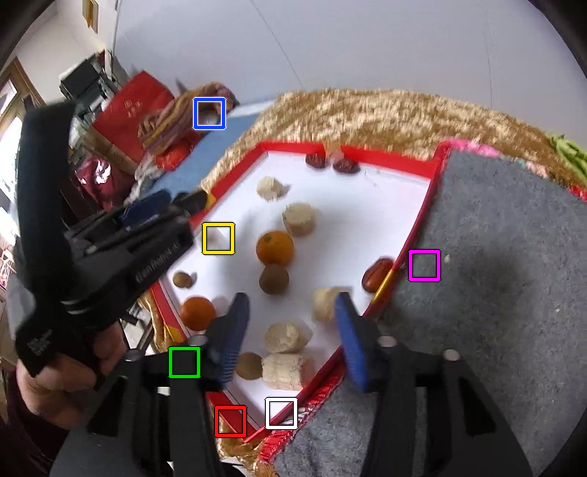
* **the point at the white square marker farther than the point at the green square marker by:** 4.4cm
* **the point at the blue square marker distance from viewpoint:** 59.7cm
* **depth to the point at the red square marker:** 11.6cm
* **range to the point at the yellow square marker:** 25.9cm
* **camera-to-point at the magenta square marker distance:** 14.9cm
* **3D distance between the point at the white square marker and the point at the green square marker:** 8.2cm
